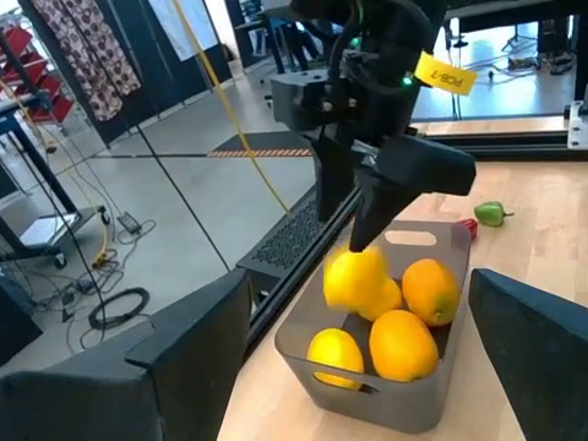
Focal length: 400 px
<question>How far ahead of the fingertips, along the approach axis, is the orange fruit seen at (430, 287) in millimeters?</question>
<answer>236</answer>
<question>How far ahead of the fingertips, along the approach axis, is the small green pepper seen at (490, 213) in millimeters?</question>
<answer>386</answer>
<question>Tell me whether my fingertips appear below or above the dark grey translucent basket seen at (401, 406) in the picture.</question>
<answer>above</answer>
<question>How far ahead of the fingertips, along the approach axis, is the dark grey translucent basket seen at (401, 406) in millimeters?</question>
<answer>136</answer>
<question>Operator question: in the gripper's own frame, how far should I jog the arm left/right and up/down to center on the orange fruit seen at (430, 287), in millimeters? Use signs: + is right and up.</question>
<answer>+87, -128</answer>
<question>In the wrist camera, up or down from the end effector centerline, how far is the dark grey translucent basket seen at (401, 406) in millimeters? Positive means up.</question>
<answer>-174</answer>
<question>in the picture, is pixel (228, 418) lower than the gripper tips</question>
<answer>yes</answer>
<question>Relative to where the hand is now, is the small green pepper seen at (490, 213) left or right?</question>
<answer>right</answer>
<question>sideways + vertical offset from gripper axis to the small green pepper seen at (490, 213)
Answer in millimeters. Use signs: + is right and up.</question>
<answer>+198, -105</answer>
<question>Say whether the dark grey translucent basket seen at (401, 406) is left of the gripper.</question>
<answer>no</answer>
